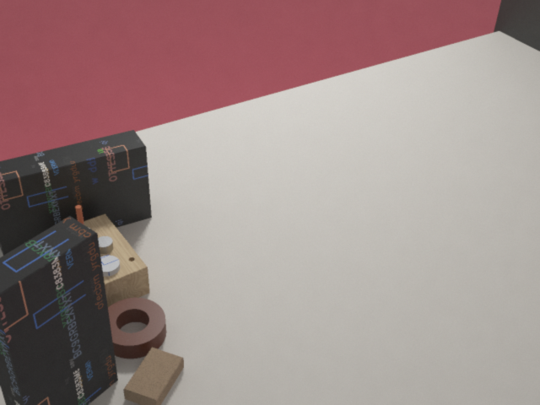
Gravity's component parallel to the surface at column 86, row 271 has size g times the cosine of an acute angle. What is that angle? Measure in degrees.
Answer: 0
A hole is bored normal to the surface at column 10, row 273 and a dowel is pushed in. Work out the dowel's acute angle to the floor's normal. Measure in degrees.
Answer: 0
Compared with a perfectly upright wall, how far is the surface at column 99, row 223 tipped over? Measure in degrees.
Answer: 90
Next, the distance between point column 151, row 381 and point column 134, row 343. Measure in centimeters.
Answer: 4.6
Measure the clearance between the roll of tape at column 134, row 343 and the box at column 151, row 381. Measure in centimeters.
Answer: 0.5
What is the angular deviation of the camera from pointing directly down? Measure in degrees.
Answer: 52
